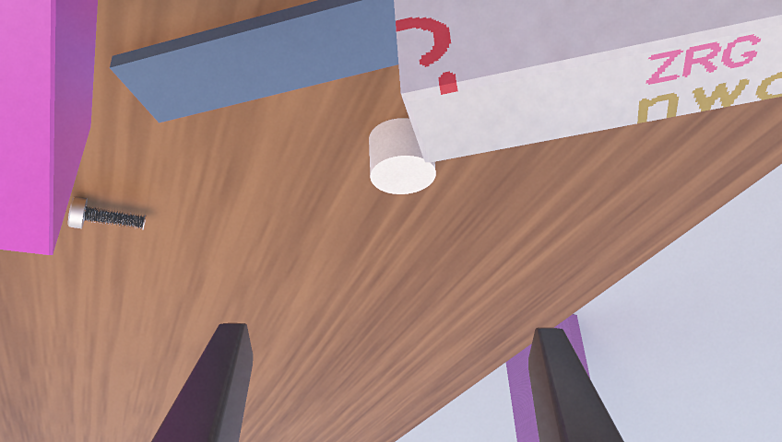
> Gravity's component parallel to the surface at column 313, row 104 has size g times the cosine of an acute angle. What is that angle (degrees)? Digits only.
90
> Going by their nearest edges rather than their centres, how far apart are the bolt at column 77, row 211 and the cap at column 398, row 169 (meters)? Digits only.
0.091
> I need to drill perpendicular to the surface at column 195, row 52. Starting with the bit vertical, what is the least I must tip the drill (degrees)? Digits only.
0
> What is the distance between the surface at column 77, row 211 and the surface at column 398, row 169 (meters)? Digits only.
0.119
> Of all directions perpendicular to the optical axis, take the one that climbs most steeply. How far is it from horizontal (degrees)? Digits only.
58
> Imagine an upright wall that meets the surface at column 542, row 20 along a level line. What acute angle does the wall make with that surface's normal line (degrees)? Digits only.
90
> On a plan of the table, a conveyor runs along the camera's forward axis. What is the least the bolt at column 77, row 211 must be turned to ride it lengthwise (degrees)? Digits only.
67
